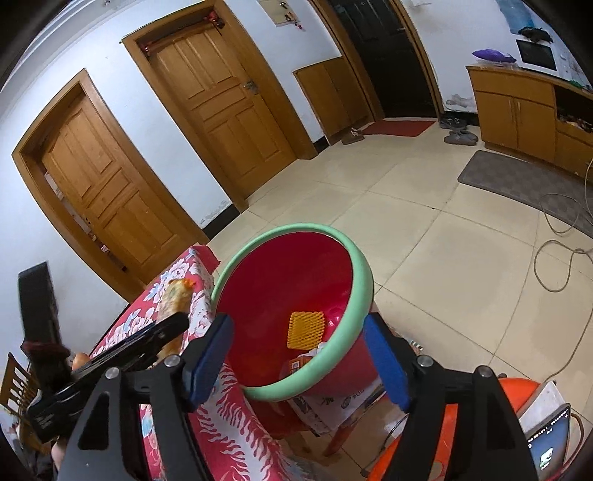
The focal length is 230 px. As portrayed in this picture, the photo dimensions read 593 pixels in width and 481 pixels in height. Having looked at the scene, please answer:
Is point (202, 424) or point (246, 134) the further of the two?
point (246, 134)

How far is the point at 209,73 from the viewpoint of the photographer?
145.3 centimetres

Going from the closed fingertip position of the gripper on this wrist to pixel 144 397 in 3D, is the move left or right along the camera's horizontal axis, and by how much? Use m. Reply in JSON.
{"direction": "left", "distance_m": 0.059}

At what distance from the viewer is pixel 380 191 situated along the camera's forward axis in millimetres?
1233

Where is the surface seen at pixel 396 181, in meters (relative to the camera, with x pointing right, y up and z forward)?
(0.597, 0.457, 1.224)

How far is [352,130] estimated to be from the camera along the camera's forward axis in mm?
1977

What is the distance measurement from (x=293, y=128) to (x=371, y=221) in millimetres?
1439

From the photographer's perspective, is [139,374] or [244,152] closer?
[139,374]

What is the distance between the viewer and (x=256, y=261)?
0.370 meters

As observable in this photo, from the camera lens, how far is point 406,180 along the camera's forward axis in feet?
3.892

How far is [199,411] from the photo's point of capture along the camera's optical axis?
0.179 metres

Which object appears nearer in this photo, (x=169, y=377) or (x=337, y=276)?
(x=169, y=377)

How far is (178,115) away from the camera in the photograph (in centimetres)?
134.0

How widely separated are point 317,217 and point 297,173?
862 mm

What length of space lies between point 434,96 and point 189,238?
2.653 metres

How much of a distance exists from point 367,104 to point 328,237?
261.3 cm

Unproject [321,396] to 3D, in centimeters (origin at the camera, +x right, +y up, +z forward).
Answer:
(4.7, -27.3, 38.4)

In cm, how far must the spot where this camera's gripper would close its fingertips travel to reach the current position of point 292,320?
33.3

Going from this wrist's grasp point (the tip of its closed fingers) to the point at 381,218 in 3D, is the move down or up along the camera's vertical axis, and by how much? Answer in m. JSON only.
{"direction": "up", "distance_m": 0.233}

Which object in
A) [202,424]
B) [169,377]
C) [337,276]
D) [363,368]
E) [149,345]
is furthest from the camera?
[337,276]

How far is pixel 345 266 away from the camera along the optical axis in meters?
0.348

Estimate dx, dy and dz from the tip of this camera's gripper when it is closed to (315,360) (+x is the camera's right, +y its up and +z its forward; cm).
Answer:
(1.4, -5.2, 5.2)

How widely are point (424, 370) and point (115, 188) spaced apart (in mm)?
2238

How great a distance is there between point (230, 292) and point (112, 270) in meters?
1.951

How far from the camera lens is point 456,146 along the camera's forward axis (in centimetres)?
119.0

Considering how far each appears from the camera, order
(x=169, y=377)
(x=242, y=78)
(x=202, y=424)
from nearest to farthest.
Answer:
(x=169, y=377) < (x=202, y=424) < (x=242, y=78)

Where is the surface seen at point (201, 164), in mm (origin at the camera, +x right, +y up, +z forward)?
(-773, 747, 1612)
